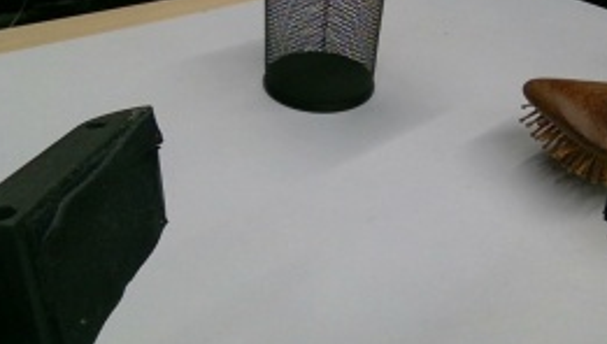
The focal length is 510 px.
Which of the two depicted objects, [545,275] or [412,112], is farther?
[412,112]

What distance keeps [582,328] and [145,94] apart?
0.301m

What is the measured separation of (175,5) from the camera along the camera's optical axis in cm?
53.2

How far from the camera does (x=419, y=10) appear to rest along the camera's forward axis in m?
0.512

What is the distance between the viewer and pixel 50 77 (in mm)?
373

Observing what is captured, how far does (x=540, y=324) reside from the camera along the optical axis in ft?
0.726

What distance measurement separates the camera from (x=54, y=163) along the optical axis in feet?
0.244

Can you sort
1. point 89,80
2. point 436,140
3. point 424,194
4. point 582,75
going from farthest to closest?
point 582,75 → point 89,80 → point 436,140 → point 424,194

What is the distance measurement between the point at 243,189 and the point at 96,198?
0.692 feet

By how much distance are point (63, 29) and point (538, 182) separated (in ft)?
1.389

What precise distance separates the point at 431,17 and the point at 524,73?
0.420 feet

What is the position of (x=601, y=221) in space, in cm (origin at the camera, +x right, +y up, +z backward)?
(16.8, -2.9, -27.2)

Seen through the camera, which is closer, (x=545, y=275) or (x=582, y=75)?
(x=545, y=275)

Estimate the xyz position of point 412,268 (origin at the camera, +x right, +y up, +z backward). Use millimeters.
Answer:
(53, -46, -245)

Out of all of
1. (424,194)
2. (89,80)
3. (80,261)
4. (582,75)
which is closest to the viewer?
(80,261)

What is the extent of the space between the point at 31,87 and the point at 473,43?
1.193 feet

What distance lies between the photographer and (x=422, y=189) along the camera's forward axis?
29.0 cm

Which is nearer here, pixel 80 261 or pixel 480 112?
pixel 80 261

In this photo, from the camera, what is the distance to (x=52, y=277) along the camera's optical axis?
0.220 ft

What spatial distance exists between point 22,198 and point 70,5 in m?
2.169

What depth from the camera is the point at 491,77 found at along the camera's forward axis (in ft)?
1.317

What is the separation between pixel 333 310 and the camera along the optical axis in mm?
227

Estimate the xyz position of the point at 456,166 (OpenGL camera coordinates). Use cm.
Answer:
(9.6, 0.4, -30.8)
